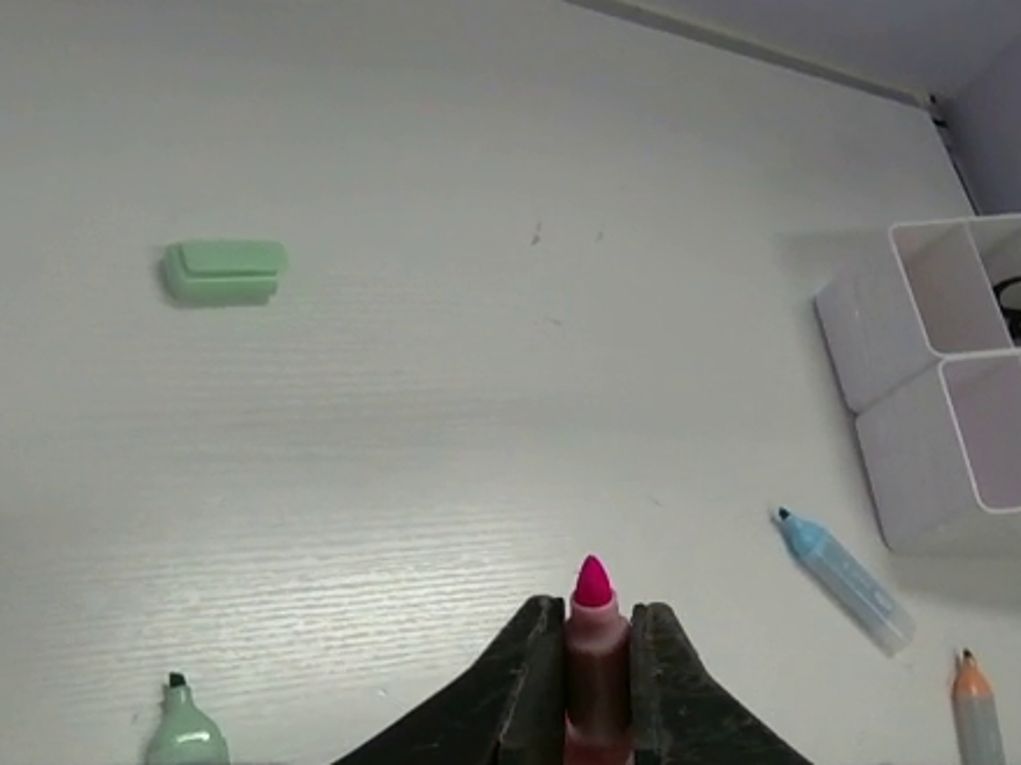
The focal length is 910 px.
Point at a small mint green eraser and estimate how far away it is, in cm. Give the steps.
Location: (205, 273)
Edge pixels: (225, 240), (225, 303)
Size in the image = 303 - 240 = 63 px
Physical size: about 2.5 cm
Distance = focal length * physical size / size in the image = 910 * 2.5 / 63 = 36.1 cm
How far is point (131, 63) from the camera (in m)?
0.391
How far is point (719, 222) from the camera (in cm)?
57.3
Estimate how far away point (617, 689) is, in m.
0.133
